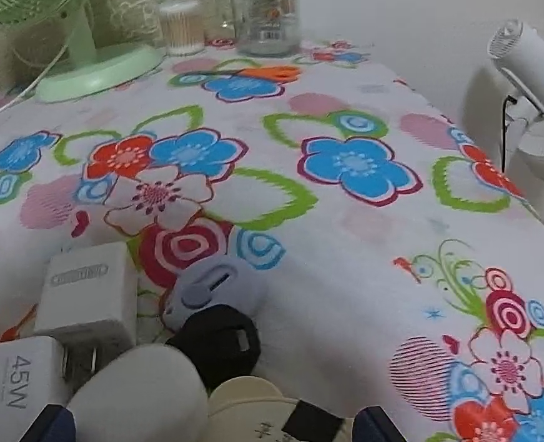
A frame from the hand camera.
Prompt: Which is the far one, the surface at column 344, row 339 or the surface at column 213, row 8?
Response: the surface at column 213, row 8

Prompt: Any idea how far the surface at column 530, row 426 is from the surface at column 293, row 330?
Response: about 0.113 m

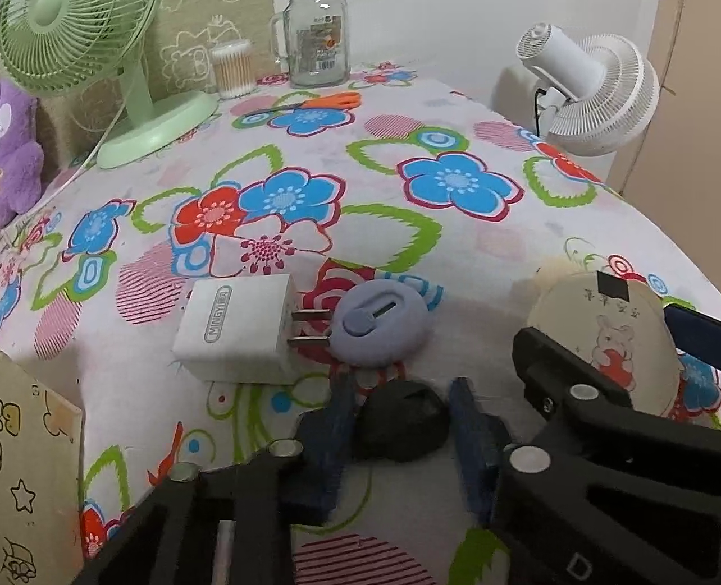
Prompt: Which is the far one, the surface at column 109, row 287 or the surface at column 603, row 362?
Response: the surface at column 109, row 287

Prompt: Any idea how far the surface at column 273, row 87 is from the surface at column 145, row 349?
Response: about 0.387 m

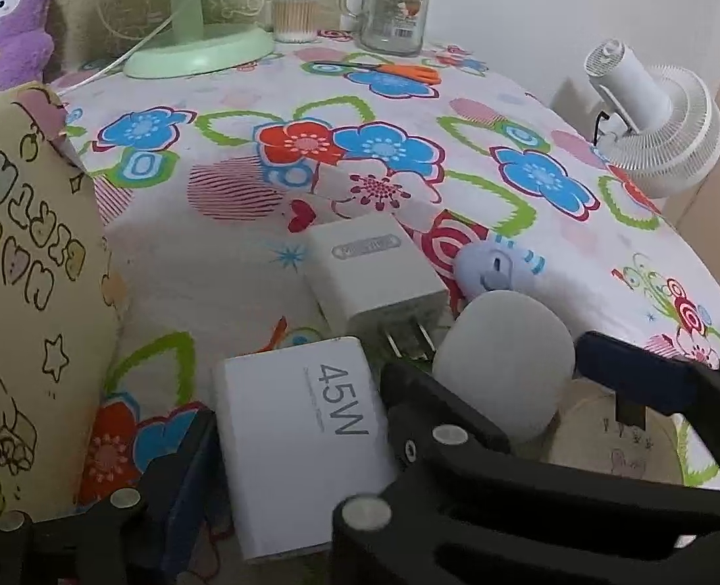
Prompt: Which is the far one, the surface at column 156, row 41 or the surface at column 371, row 342?
Response: the surface at column 156, row 41

Prompt: Any idea how far the surface at column 232, row 389 is from the surface at column 178, row 35?
Response: about 0.419 m

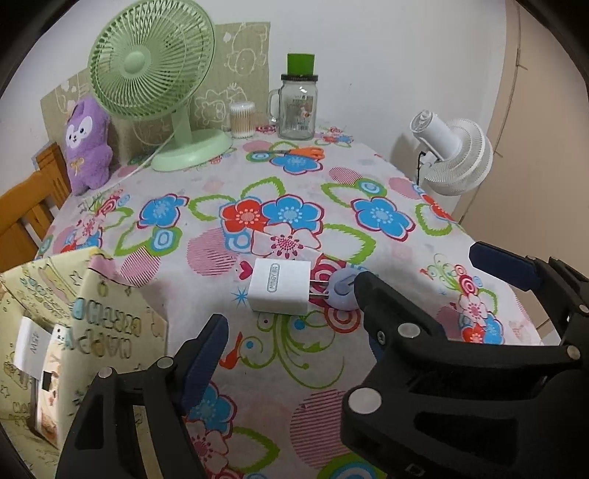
Prompt: Which is the far one, the surface at column 390, row 313 or the surface at column 261, row 252?
Response: the surface at column 261, row 252

Prompt: Any idea how far the surface at column 242, row 259 is from the surface at column 296, row 451?
Response: about 0.169 m

